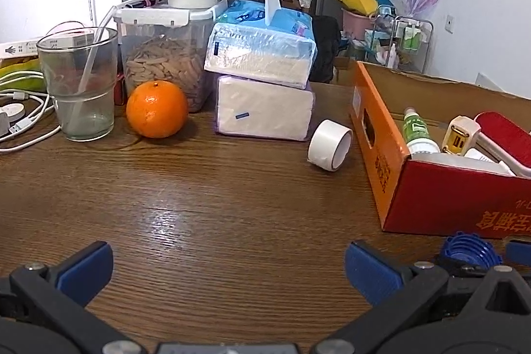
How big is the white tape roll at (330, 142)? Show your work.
Real size: about 4.3 cm
Edge pixels: (320, 167), (339, 124)
Size in the image = sqrt((339 - 320)^2 + (167 - 124)^2) = 47 px
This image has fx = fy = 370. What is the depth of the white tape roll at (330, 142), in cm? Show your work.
Depth = focal length * real size / size in the image = 370 * 4.3 / 47 = 33.9 cm
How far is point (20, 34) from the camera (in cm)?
250.9
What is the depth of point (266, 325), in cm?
20.1
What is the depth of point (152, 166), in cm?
33.3
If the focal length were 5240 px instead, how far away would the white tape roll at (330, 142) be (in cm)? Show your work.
Depth = focal length * real size / size in the image = 5240 * 4.3 / 47 = 479.4 cm
